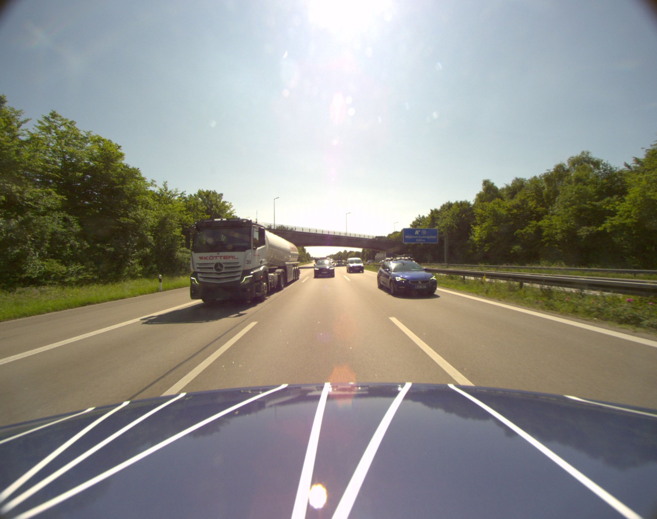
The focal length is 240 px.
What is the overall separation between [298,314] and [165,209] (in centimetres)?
2319

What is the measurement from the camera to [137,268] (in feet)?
57.4

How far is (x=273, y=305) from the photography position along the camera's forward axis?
9384 mm

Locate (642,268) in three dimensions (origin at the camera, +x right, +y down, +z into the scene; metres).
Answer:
(28.94, 0.88, 22.25)

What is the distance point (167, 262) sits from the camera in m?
21.0

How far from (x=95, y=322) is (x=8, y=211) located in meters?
10.5

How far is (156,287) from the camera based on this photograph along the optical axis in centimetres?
1491

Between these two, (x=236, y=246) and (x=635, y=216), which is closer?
(x=236, y=246)

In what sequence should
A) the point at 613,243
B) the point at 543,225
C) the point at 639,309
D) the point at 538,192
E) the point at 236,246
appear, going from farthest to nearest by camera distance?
the point at 538,192, the point at 543,225, the point at 613,243, the point at 236,246, the point at 639,309

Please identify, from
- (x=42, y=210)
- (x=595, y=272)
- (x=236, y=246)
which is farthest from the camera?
(x=595, y=272)

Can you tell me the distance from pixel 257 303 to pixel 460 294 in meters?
8.64

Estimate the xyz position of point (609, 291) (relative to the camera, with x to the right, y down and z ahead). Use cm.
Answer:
(725, 82, 622)

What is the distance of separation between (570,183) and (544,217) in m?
5.30

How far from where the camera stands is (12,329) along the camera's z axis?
6.88m

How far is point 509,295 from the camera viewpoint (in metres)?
9.14

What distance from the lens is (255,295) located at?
347 inches

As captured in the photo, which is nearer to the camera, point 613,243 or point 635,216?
point 635,216

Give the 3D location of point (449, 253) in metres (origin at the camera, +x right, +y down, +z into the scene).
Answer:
(29.21, -1.50, 58.00)

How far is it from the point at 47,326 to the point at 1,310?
243cm

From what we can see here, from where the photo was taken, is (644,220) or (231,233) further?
(644,220)

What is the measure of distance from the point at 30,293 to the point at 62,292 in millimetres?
1446

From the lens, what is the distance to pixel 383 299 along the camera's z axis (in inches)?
391

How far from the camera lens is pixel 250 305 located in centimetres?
952
